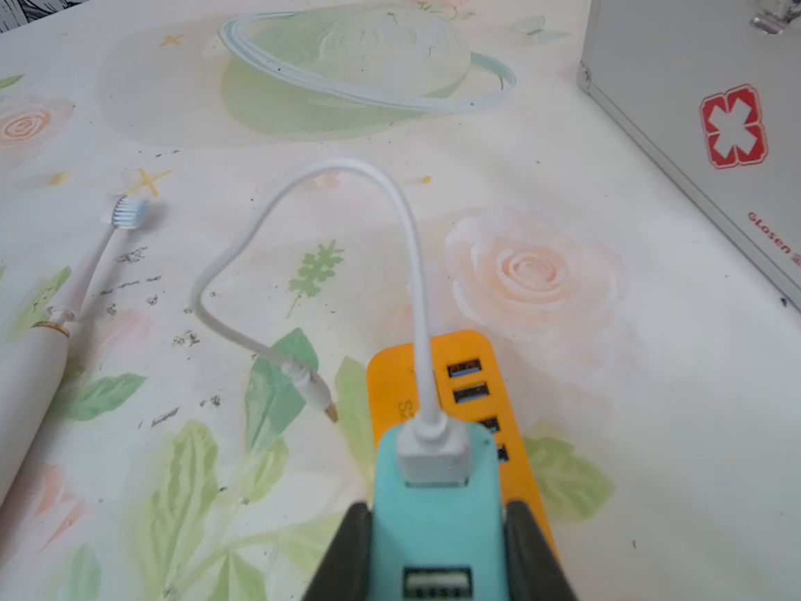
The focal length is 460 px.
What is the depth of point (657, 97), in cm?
26.3
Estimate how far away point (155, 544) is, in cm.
17.1
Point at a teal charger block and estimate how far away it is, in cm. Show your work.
Position in the image: (437, 593)
Opposite edges: (371, 538), (503, 538)
Size in the image = 503 − 371 = 132 px
Real size ≈ 2.2 cm
Distance = focal length × real size ÷ size in the image = 460 × 2.2 ÷ 132 = 7.7 cm
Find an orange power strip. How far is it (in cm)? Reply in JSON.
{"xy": [474, 397], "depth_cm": 16.0}
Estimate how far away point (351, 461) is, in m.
0.184
